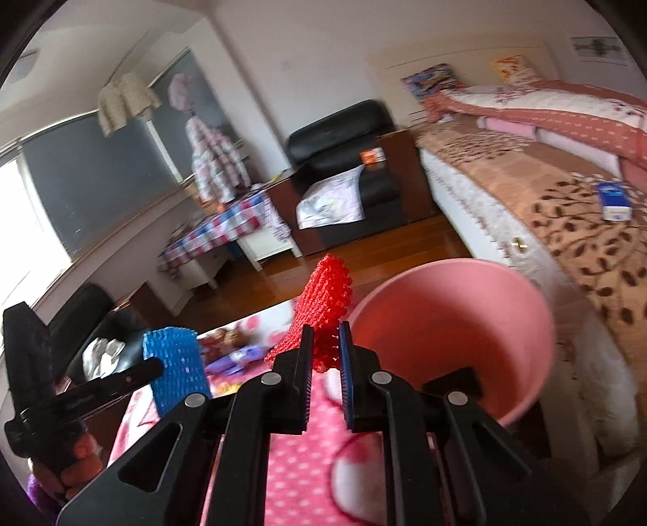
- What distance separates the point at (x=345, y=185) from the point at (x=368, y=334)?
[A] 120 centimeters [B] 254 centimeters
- [A] 120 centimeters
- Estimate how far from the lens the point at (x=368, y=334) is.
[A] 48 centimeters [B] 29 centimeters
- [B] 29 centimeters
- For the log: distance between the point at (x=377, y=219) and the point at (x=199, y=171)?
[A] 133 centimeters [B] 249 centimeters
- [A] 133 centimeters
